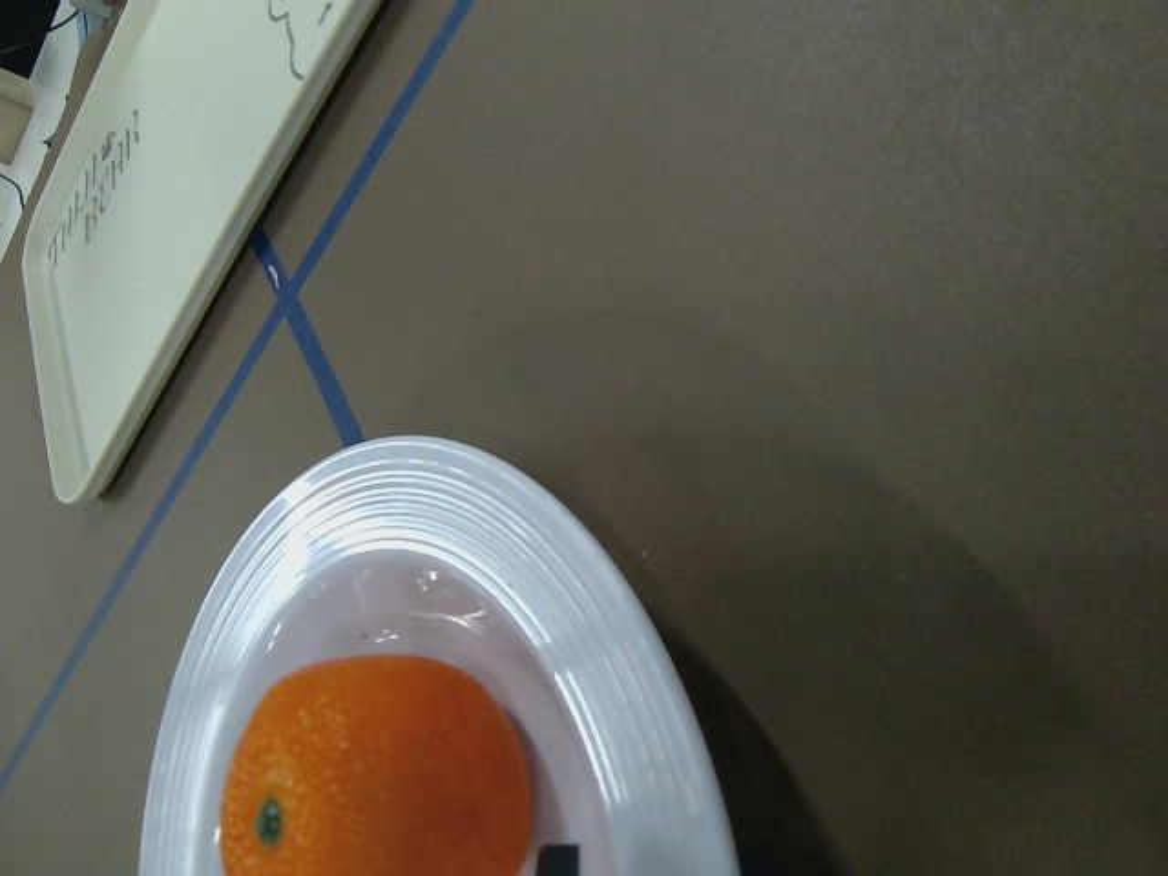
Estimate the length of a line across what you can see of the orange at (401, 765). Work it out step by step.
Physical span ≈ 6.6 cm
Endpoints: (230, 765), (526, 765)
Apparent span = 526 − 230 = 296 px
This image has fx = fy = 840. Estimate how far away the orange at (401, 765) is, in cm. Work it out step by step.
Distance from the camera = focal length × physical span / apparent span = 840 × 6.6 / 296 = 18.7 cm
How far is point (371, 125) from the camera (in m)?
0.324
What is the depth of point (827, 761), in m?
0.166
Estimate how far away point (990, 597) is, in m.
0.152
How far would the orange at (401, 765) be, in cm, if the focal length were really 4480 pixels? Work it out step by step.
Distance from the camera = focal length × physical span / apparent span = 4480 × 6.6 / 296 = 99.9 cm
